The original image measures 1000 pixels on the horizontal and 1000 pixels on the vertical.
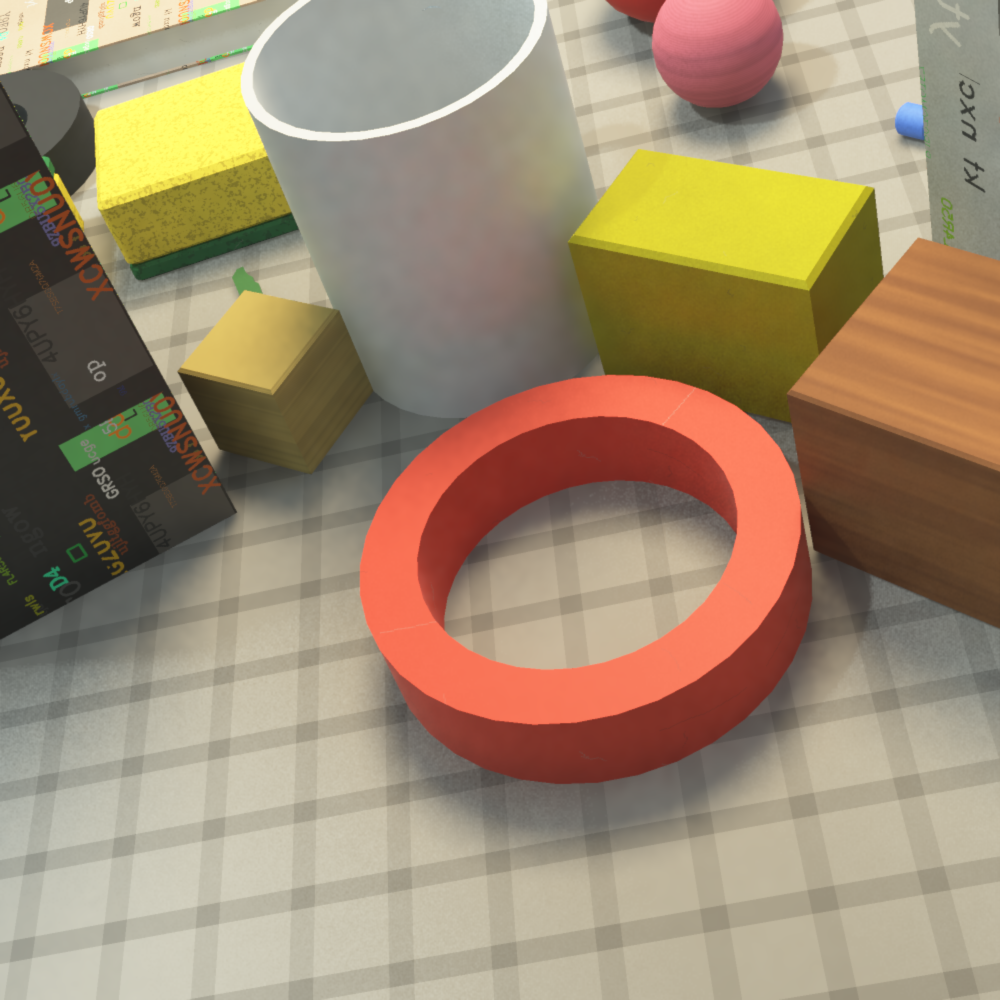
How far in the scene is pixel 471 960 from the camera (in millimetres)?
351

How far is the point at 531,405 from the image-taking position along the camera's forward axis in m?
0.421

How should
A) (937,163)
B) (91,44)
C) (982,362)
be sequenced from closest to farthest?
(982,362)
(937,163)
(91,44)

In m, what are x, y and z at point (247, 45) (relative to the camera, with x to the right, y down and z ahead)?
(-0.093, -0.167, 0.617)

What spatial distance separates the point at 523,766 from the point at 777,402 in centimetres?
11.8

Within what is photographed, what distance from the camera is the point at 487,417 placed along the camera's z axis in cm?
42.2

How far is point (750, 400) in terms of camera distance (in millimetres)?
429

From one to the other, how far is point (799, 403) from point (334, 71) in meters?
0.174

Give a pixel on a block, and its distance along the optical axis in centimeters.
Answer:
[724,274], 39.8 centimeters

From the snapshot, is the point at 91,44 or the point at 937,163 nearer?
the point at 937,163

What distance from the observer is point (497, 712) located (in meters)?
0.361

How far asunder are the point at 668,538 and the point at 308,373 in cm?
10.8

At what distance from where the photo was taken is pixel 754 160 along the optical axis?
1.648ft

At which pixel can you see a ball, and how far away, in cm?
(717, 48), 49.5 cm

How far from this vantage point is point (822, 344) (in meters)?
0.402

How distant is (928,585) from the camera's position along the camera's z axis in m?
0.378

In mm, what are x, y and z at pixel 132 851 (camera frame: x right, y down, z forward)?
(-86, 82, 391)

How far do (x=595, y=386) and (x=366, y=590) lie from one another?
0.259 ft

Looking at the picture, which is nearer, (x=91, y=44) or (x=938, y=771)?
(x=938, y=771)
